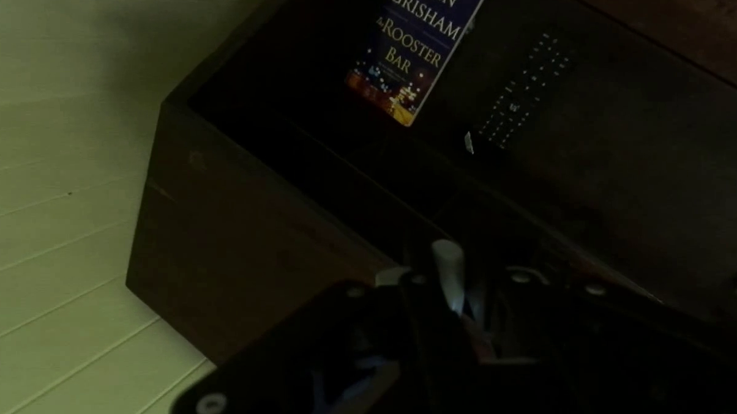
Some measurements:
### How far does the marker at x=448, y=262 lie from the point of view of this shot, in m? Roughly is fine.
About 0.14 m.

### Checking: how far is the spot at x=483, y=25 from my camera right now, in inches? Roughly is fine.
About 20 in.

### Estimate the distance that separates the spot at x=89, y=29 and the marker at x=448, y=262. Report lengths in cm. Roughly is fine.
About 77 cm.

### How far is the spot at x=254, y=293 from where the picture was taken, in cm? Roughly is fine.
About 47 cm.

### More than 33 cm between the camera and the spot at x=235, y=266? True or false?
True.

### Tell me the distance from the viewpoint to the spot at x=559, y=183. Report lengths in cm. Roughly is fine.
About 53 cm.

